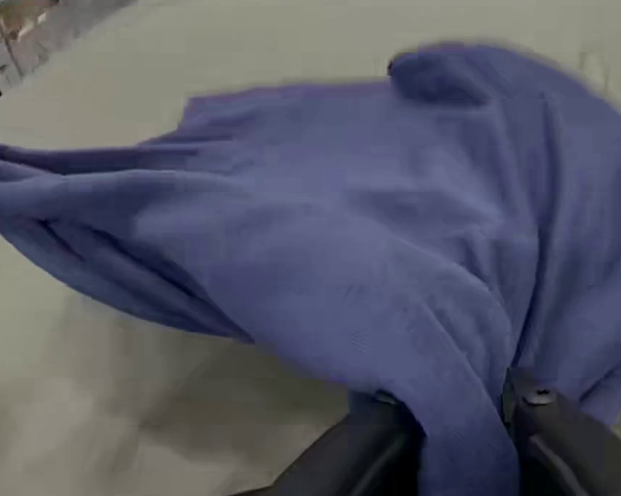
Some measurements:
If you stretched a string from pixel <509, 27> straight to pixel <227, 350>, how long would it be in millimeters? 463 millimeters
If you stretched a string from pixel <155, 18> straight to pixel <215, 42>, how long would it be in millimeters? 384 millimeters
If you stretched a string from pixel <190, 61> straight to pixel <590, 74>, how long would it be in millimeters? 530 millimeters
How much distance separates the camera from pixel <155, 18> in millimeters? 838 millimeters
